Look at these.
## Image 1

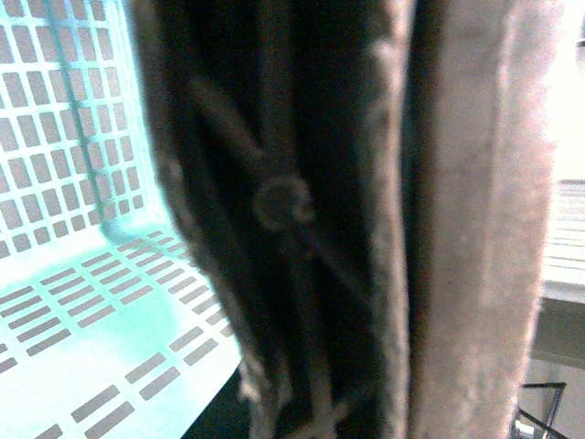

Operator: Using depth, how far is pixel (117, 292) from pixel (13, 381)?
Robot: 7.7 centimetres
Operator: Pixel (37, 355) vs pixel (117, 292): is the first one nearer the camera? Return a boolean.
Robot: true
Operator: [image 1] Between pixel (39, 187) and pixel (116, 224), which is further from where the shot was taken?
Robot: pixel (116, 224)
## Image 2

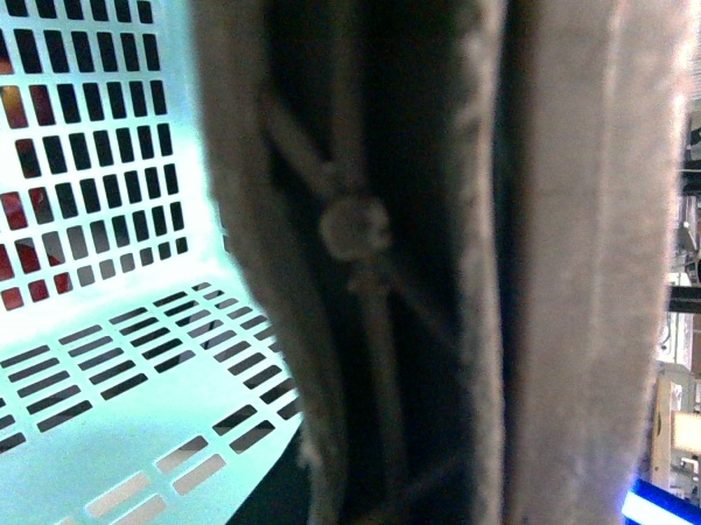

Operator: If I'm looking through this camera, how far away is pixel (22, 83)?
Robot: 23.4 centimetres
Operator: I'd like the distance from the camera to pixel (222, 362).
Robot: 27.3 centimetres
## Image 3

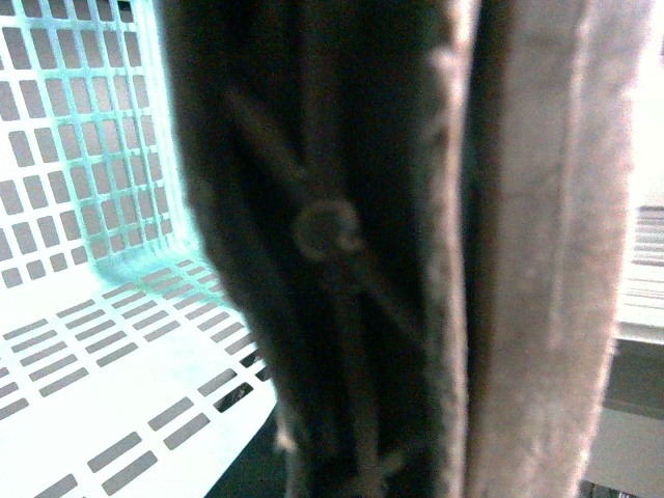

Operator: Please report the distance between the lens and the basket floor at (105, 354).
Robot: 23.7 centimetres
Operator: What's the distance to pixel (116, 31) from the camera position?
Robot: 25.7 centimetres
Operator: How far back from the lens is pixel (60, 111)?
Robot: 24.9 centimetres
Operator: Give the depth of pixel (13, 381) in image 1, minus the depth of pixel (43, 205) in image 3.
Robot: -5.8 centimetres
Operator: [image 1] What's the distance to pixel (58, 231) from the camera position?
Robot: 28.4 centimetres
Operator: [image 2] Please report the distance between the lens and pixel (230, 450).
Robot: 21.7 centimetres
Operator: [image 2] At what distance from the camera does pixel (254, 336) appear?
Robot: 28.3 centimetres
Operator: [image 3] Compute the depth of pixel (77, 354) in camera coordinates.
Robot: 23.7 centimetres
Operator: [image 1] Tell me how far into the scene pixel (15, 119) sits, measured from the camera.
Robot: 24.4 centimetres
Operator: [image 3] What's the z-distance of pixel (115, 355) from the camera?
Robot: 23.6 centimetres
